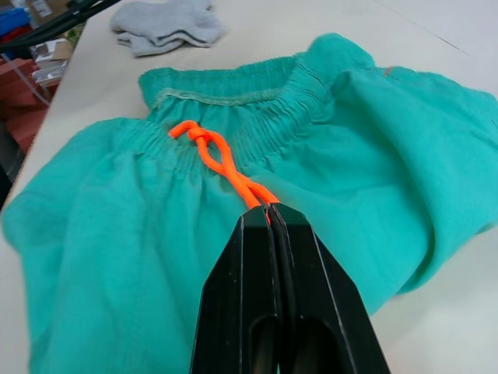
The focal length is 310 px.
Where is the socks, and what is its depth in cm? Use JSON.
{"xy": [165, 26], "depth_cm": 36.3}
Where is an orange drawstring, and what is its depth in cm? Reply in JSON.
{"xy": [219, 163], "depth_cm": 18.5}
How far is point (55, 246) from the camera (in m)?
0.15
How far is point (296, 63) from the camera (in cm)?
21.0
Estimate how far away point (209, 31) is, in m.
0.37
